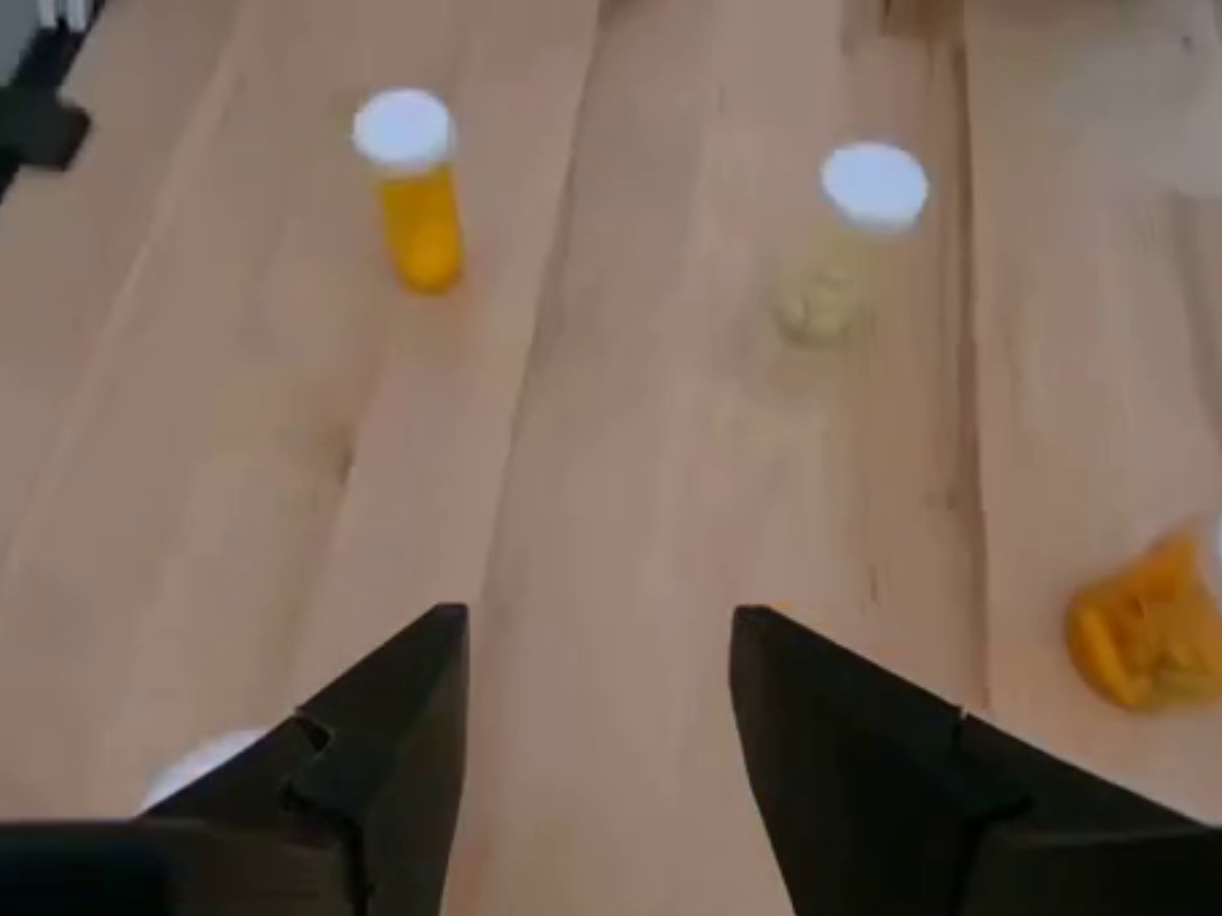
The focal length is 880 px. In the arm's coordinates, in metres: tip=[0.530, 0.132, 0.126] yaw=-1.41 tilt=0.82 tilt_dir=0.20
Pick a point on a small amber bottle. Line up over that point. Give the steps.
Small amber bottle: pixel (406, 184)
Spot straight below the gripper: (592, 780)
Gap right in the image ~ -0.049 m
Gap up in the image ~ 0.148 m
Image right, in the arm's axes = (cos(yaw), sin(yaw)) = (cos(-1.41), sin(-1.41)) = (0.160, -0.987)
Image up, in the arm's axes = (-sin(yaw), cos(yaw)) = (0.987, 0.160)
Move = gap right * image right + gap up * image up = -0.049 * (0.160, -0.987) + 0.148 * (0.987, 0.160) = (0.138, 0.072) m
Target = tip + move = (0.530, 0.132) + (0.138, 0.072) = (0.668, 0.204) m
Distance to move = sqrt(0.138**2 + 0.072**2) = 0.156 m
Lined up before the move (within 0.02 m)? 0.156 >= 0.02, so no
